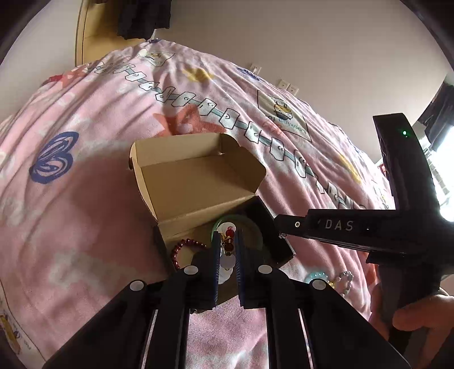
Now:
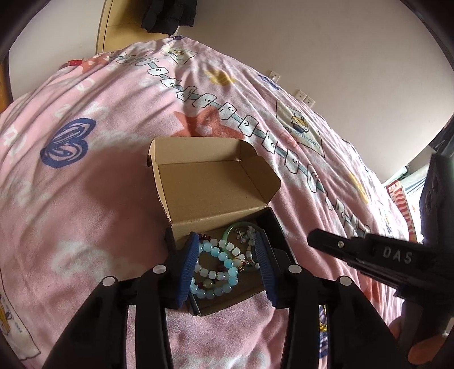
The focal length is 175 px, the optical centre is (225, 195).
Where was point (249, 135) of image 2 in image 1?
[230, 127]
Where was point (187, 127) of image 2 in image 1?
[167, 127]
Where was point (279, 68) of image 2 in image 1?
[260, 61]
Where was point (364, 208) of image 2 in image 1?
[357, 189]
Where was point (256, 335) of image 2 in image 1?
[258, 329]
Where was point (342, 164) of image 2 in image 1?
[330, 147]
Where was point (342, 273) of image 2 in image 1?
[341, 256]
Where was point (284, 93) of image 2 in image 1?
[264, 83]
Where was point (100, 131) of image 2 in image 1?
[83, 142]
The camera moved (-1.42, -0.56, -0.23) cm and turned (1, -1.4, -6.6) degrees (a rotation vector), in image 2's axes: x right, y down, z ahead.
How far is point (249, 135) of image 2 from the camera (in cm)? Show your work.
Same point in image 1: (230, 127)
Lens distortion: small
Corrected for the turn = (230, 127) rotated by (-1, 1.4, 6.6) degrees = (242, 132)
Shift in x = 242 − 249 = -7 px, too small to triangulate
Depth ≈ 34.8 cm
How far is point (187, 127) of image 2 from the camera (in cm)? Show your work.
Same point in image 1: (167, 127)
Lens distortion: too large to triangulate
Depth ≈ 30.9 cm
